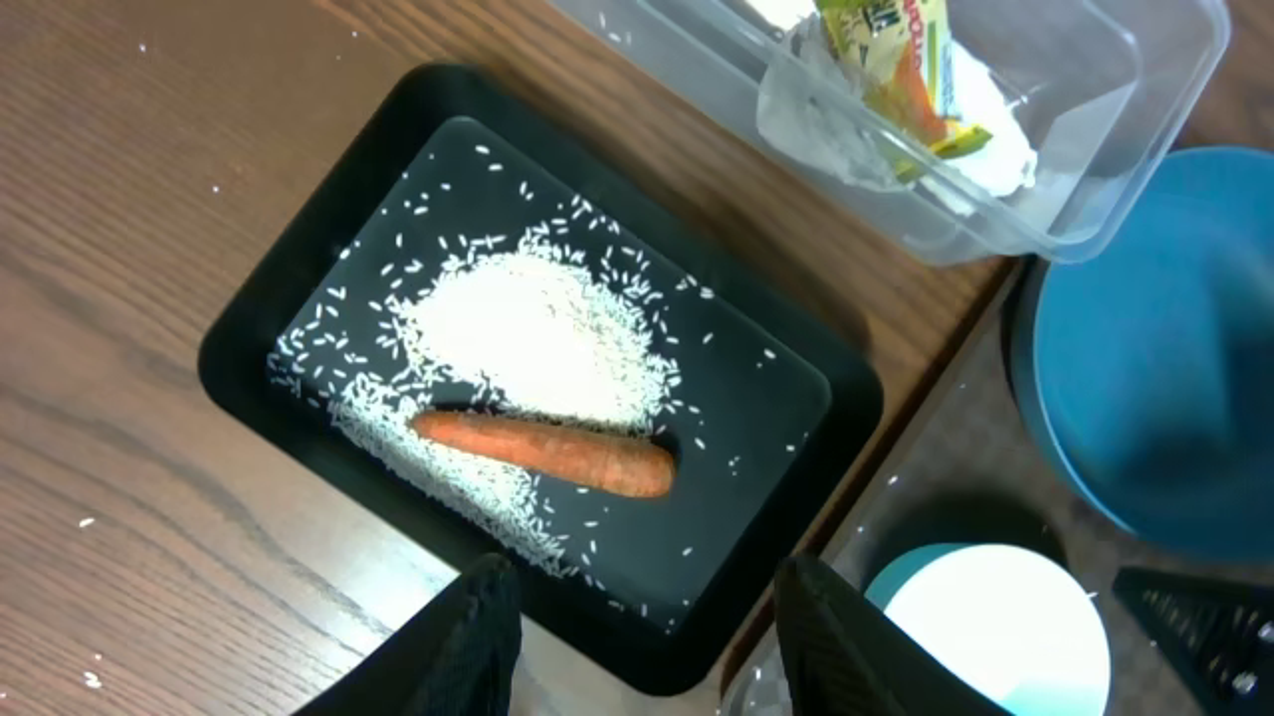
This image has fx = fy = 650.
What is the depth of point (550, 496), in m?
0.326
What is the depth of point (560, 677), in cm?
32.6
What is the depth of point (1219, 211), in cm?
34.8
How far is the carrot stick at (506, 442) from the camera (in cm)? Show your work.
Physical size ≈ 12.7 cm
Edges: (413, 424), (672, 476)
Size in the image = sqrt((672 - 413)^2 + (476 - 424)^2) = 264 px
Distance = focal length * physical size / size in the image = 650 * 12.7 / 264 = 31.3 cm
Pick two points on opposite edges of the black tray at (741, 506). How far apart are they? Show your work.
Physical size ≈ 18.9 cm
Edges: (426, 547), (662, 209)
Size in the image = sqrt((662 - 426)^2 + (547 - 209)^2) = 412 px
